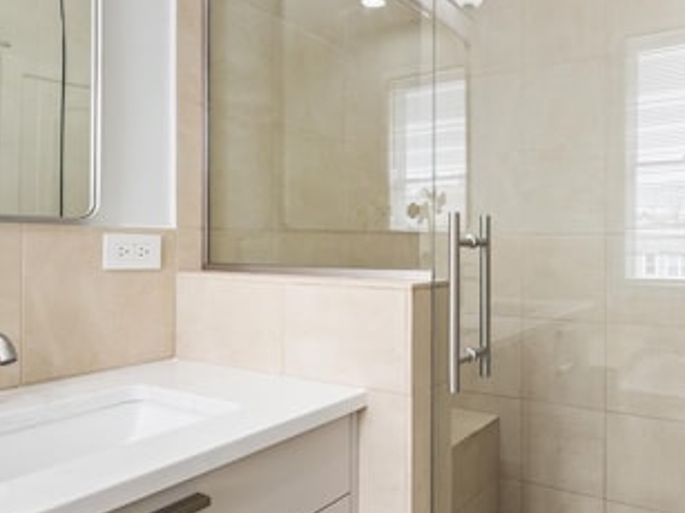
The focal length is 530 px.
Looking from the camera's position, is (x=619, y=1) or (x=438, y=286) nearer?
(x=438, y=286)

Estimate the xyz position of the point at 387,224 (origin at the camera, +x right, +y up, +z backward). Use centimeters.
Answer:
(13, 8, -131)

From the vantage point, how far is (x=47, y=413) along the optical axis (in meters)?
1.10

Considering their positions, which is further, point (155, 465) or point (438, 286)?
point (438, 286)

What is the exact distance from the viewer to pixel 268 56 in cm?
155

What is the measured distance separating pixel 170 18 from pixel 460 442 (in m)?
1.34

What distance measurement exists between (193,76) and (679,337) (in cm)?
154

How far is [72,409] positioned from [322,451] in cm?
48

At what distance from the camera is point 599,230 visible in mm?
1467

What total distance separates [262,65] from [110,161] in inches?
18.1

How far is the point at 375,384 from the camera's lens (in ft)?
3.42

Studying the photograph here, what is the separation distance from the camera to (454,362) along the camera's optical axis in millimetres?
1130

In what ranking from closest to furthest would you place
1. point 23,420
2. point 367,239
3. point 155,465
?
point 155,465
point 23,420
point 367,239

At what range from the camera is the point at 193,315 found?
4.78 feet

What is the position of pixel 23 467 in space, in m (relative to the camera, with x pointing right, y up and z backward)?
(-0.51, -0.35, -1.05)

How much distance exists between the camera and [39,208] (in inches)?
50.9

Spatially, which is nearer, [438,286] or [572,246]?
[438,286]

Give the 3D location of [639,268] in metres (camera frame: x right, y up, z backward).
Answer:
(0.89, -0.04, -1.42)

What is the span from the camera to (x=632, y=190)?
141 centimetres

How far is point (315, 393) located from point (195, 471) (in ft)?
1.04

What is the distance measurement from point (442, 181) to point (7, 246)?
3.04 feet

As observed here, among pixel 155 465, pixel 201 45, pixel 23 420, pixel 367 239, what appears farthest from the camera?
pixel 201 45

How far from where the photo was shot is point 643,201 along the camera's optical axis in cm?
139
